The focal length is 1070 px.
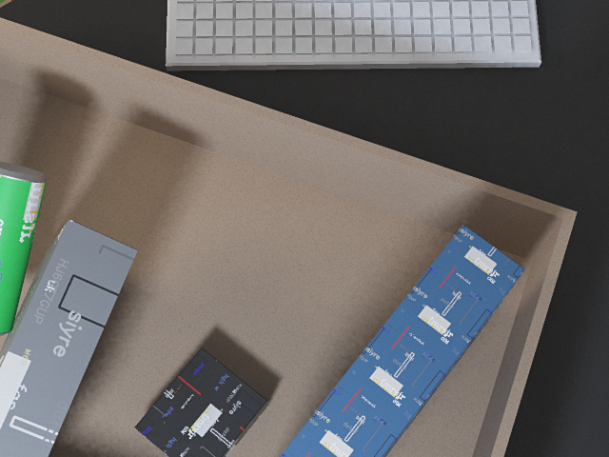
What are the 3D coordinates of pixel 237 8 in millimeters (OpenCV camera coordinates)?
(-65, -212, 1030)

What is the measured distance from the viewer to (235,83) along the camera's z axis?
102.3 cm

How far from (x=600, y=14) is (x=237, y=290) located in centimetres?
45.1

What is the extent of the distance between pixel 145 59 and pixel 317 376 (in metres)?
0.350

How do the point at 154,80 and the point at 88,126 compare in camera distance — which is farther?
the point at 88,126

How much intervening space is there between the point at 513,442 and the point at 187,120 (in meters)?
0.398

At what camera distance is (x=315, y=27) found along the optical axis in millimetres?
1024

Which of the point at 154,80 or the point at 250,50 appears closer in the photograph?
the point at 154,80

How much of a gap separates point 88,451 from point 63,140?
0.952ft

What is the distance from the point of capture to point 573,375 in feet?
3.067

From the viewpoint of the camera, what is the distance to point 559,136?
3.306 feet

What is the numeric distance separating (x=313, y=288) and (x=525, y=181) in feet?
0.734

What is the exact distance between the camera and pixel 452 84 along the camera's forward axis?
102.4 centimetres

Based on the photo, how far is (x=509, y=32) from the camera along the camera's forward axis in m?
1.023

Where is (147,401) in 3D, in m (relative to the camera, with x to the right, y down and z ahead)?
(-0.135, 0.149, 0.922)

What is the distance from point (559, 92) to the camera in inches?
40.25

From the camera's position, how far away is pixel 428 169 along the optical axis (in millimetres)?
867

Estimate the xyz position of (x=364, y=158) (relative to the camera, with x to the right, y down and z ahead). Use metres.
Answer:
(0.050, -0.058, 0.886)

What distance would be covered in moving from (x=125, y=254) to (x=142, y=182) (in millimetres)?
184

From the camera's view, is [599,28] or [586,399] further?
[599,28]

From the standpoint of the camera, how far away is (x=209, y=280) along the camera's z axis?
0.957 m
